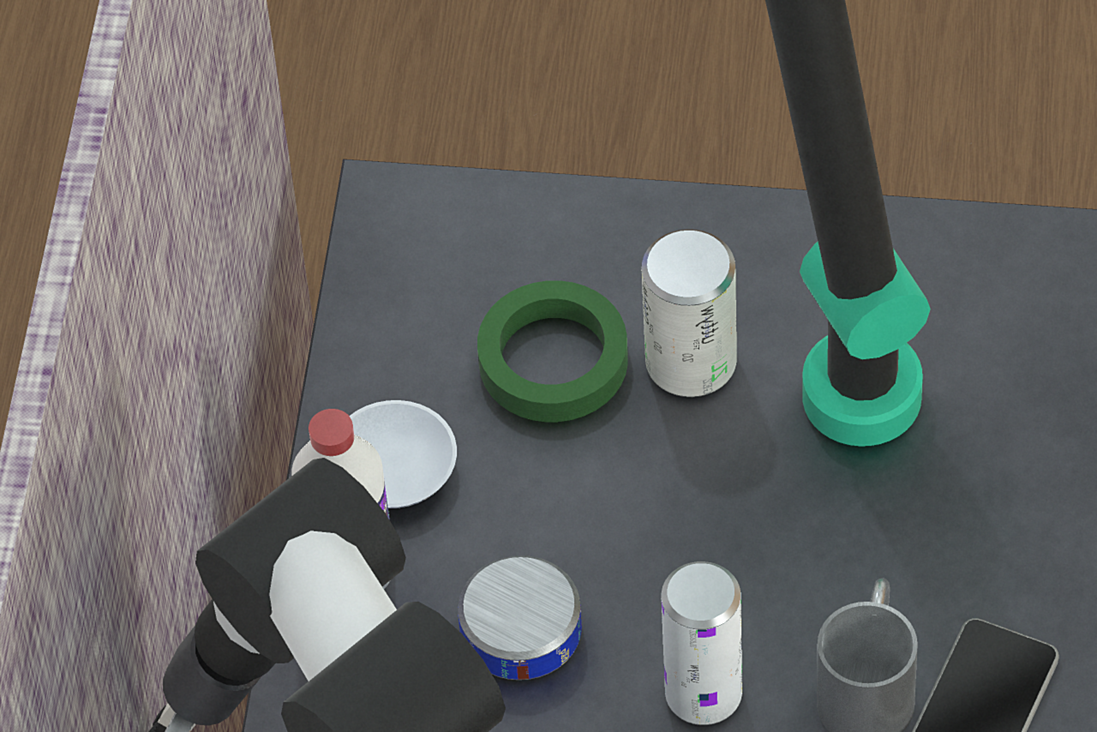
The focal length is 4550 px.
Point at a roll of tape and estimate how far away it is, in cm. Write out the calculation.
Location: (546, 306)
Edge pixels: (477, 351), (626, 351)
Span in pixels = 626 − 477 = 149 px
Physical span ≈ 10.8 cm
Depth = focal length × physical span ÷ span in pixels = 4550 × 10.8 ÷ 149 = 329.8 cm
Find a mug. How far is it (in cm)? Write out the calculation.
Location: (866, 667)
Edge pixels: (818, 654), (916, 654)
Span in pixels = 916 − 818 = 98 px
Physical span ≈ 6.7 cm
Depth = focal length × physical span ÷ span in pixels = 4550 × 6.7 ÷ 98 = 311.1 cm
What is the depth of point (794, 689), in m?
3.138
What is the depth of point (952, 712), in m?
3.113
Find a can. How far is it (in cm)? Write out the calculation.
Location: (689, 312)
Edge pixels: (644, 313), (736, 312)
Span in pixels = √((736 − 644)² + (313 − 312)²) = 92 px
Physical span ≈ 6.5 cm
Depth = focal length × physical span ÷ span in pixels = 4550 × 6.5 ÷ 92 = 321.5 cm
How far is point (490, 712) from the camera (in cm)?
259.8
